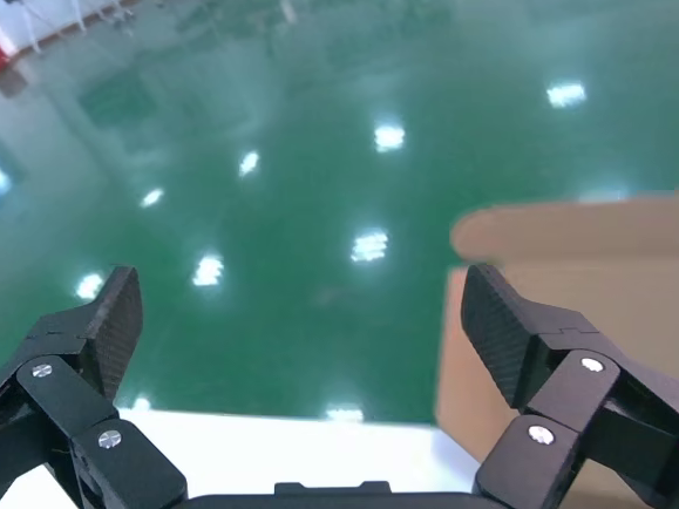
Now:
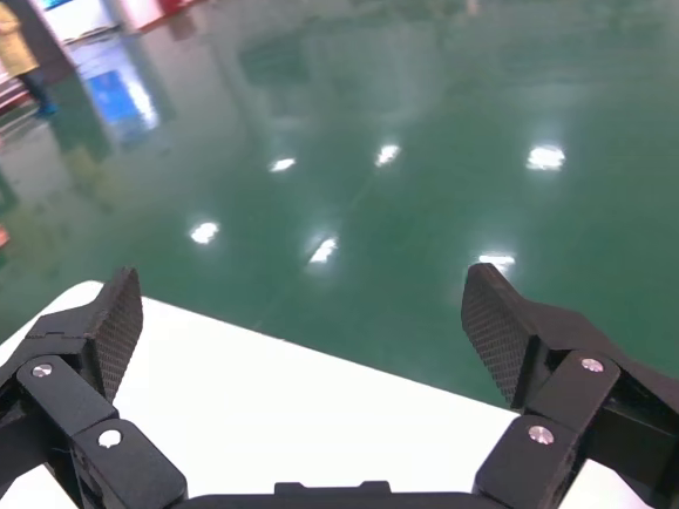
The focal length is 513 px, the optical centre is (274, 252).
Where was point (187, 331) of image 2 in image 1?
hidden
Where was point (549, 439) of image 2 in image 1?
on the gripper
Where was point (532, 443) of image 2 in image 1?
on the gripper
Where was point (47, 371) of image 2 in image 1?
on the gripper
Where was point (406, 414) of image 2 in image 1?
[264, 444]
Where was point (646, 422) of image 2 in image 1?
on the gripper
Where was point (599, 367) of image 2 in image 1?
on the gripper
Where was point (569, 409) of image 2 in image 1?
on the gripper
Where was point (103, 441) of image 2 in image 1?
on the gripper
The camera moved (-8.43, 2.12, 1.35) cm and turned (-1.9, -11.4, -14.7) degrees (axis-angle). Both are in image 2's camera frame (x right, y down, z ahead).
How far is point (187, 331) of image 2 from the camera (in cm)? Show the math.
In image 1: hidden, so can't triangulate
Estimated depth ≈ 71.5 cm
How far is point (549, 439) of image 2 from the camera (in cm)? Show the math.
In image 1: it moves with the camera, so can't triangulate
Estimated depth ≈ 7.9 cm
